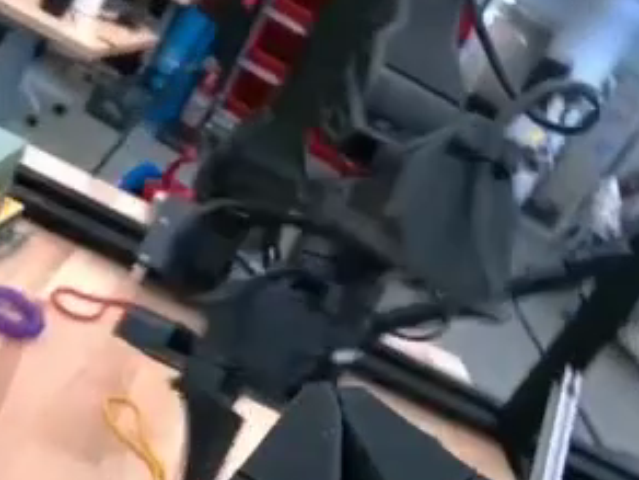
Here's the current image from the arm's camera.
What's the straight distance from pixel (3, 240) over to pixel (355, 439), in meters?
0.560 meters.
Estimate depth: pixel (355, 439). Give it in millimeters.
85 millimeters.
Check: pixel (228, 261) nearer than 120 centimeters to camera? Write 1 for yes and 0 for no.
1
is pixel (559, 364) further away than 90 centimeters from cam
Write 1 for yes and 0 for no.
0
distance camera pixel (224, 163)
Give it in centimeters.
63.1 centimeters.
